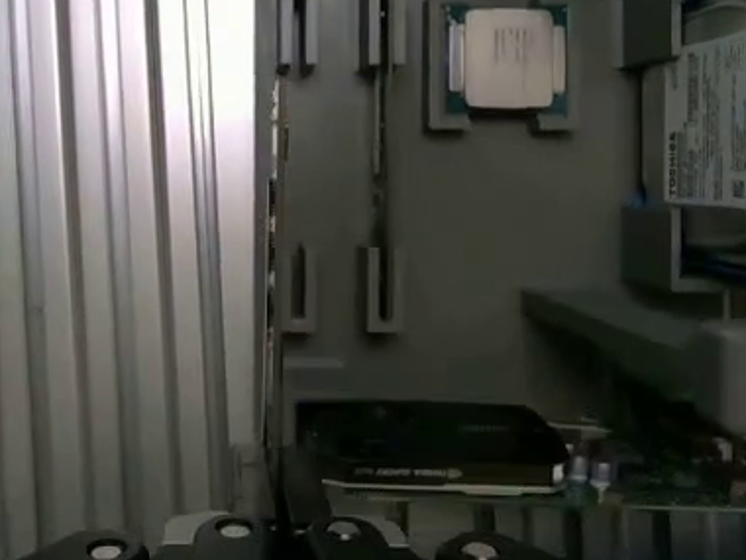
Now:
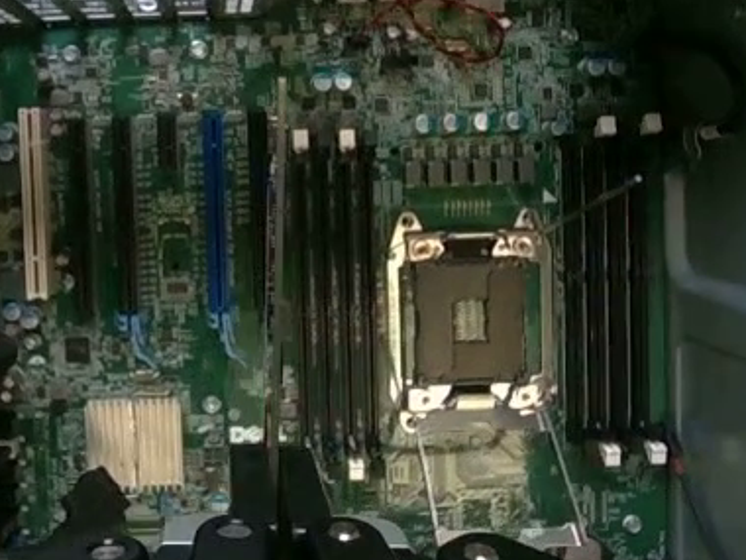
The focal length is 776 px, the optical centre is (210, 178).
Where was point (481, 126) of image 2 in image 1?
out of view
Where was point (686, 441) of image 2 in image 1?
out of view
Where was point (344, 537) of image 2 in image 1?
on the gripper
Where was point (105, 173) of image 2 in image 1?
out of view
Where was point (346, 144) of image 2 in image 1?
out of view
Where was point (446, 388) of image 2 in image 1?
out of view
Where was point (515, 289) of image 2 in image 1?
out of view
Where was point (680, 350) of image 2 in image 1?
out of view
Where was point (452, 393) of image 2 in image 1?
out of view
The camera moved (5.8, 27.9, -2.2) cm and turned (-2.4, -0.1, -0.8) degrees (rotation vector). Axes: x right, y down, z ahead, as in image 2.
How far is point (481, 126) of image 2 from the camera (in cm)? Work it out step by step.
Same point in image 1: out of view, so can't triangulate
Depth ≈ 35.1 cm
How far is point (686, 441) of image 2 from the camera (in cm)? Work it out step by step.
Same point in image 1: out of view, so can't triangulate
Depth ≈ 34.9 cm
